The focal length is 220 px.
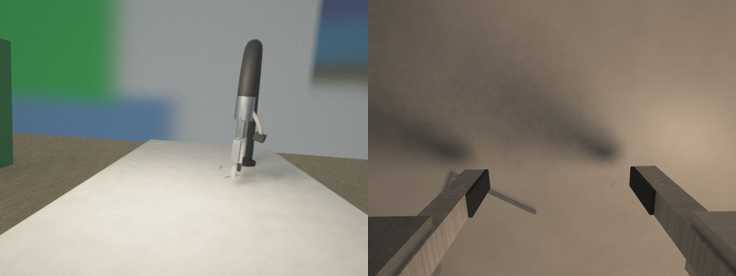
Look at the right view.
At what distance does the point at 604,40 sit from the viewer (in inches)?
5.22

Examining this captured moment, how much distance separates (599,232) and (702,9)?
0.533ft

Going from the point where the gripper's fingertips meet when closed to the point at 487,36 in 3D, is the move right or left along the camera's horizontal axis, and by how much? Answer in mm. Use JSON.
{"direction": "left", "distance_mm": 44}

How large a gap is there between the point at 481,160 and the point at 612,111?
0.096 metres

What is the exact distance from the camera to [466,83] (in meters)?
0.142

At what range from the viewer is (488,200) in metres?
0.166

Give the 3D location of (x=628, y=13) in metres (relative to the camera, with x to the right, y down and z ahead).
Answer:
(0.045, -0.073, 0.128)

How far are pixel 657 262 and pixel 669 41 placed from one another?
16.6cm

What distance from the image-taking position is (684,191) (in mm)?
99

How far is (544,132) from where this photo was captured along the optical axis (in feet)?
0.492

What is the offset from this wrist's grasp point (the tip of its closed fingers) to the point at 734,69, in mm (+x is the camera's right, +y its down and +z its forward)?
(108, -66, 2)

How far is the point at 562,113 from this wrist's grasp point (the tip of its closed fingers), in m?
0.042

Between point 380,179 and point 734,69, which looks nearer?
point 734,69

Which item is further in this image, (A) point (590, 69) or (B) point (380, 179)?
(B) point (380, 179)

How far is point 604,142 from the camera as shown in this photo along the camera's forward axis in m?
0.151

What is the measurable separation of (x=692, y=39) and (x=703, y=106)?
0.043 meters

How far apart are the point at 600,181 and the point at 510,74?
0.317 ft

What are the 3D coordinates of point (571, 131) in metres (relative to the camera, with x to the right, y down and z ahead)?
(0.013, -0.004, 0.149)

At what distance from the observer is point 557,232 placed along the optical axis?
172 mm

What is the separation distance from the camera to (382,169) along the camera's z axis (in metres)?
0.160

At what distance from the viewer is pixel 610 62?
136 millimetres

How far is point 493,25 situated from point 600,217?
5.97 inches

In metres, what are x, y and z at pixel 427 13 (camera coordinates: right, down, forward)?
(-0.074, -0.074, 0.131)

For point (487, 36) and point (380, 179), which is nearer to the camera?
point (487, 36)
